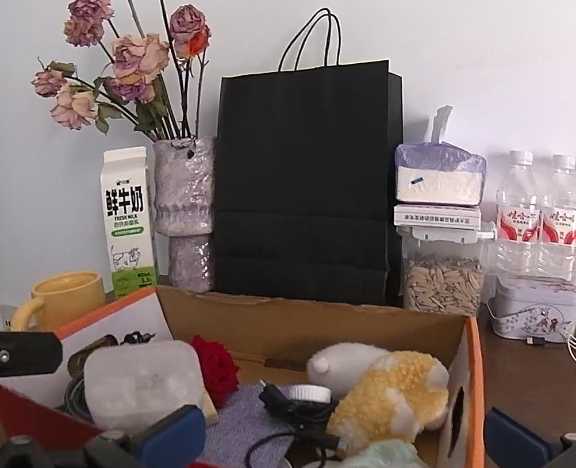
lens-to-point column 231, row 139 distance (meters): 0.592
nearer to lens (point column 288, row 292 / point column 241, row 389): point column 241, row 389
depth of point column 473, row 274 (meters): 0.468
depth at point column 12, row 239 (meters): 1.060
point column 310, row 16 depth from viewpoint (meters): 0.623
point column 149, row 189 depth (meters): 0.640
Euclidean point column 288, row 292–point column 241, row 389 (meters): 0.252
